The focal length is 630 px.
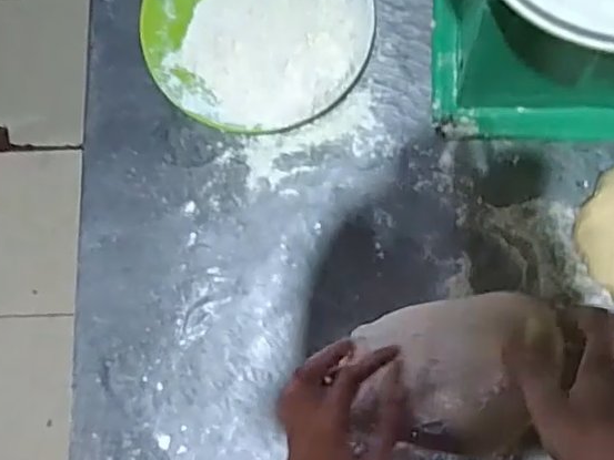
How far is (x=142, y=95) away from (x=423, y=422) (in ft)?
1.40

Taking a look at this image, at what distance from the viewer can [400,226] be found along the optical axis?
0.60 metres

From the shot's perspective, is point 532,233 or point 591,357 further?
point 532,233

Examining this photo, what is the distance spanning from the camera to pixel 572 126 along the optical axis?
23.39 inches

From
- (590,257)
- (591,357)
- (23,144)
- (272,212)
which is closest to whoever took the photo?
(591,357)

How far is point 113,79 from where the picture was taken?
66.5 cm

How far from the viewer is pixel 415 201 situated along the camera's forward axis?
0.60 m

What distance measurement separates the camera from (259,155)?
630 millimetres

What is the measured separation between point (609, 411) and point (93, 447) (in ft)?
1.48

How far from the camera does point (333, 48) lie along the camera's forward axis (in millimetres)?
604

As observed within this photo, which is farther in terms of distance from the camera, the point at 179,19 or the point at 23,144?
the point at 23,144

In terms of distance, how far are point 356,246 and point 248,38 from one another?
228 mm

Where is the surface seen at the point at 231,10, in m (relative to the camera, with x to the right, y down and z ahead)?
(-0.071, -0.213, 0.643)

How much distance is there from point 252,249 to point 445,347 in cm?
22.8

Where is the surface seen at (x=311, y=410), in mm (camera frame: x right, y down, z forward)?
(4, 130, 448)

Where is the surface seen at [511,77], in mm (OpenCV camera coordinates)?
(191, -142, 584)

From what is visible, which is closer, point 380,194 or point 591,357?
point 591,357

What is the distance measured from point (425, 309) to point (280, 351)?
0.555 ft

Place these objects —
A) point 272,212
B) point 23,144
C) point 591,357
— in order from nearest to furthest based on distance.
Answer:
point 591,357, point 272,212, point 23,144

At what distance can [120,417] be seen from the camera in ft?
1.97

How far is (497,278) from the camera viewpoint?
1.903 ft

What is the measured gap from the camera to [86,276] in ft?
2.07

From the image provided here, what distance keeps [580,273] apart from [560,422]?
224 mm
